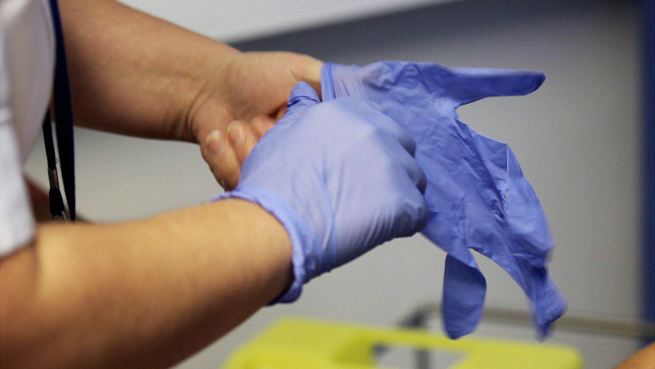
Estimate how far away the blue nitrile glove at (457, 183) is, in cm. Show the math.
Edges: (449, 68), (450, 337)
Physical size ≈ 19.1 cm
Size in pixels = sqrt((450 - 449)^2 + (337 - 68)^2) = 269 px
Focal length ≈ 1780 px
Distance = focal length * physical size / size in pixels = 1780 * 19.1 / 269 = 126.4 cm
